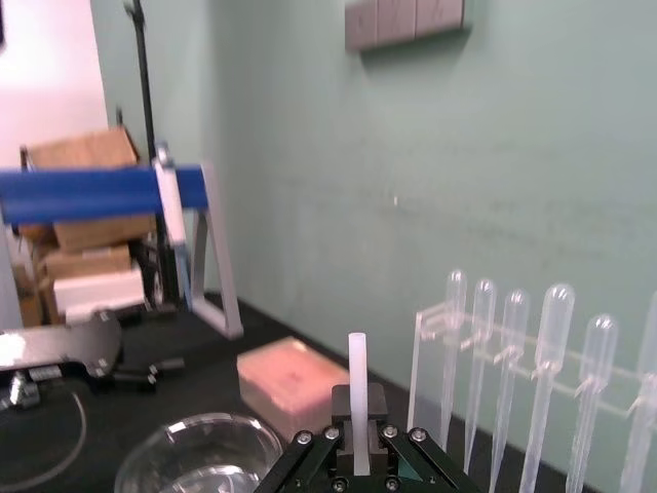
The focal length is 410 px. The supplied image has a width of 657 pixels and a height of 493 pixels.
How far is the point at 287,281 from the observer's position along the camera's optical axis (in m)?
1.175

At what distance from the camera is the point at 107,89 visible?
2178 mm

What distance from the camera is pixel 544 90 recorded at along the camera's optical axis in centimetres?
57.8

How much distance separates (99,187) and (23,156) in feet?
4.288

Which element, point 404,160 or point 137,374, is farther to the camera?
point 404,160

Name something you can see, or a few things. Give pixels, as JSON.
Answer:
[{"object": "rod", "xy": [358, 381]}]

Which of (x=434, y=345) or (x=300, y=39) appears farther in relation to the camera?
(x=300, y=39)

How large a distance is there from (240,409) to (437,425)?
252 mm

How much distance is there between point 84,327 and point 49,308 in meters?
1.409

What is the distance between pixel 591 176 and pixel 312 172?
61.1 cm

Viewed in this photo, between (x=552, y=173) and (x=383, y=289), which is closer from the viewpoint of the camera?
(x=552, y=173)

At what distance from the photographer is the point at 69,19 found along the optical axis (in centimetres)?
205.5

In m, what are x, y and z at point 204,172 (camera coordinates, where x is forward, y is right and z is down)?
(0.629, -0.199, -0.126)

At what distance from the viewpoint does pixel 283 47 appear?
3.257 ft

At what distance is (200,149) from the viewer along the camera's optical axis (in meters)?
1.442

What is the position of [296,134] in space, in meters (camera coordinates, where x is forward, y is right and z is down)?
(1.021, -0.092, -0.301)

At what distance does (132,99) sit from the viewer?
1.918 m

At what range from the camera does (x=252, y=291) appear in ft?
4.422
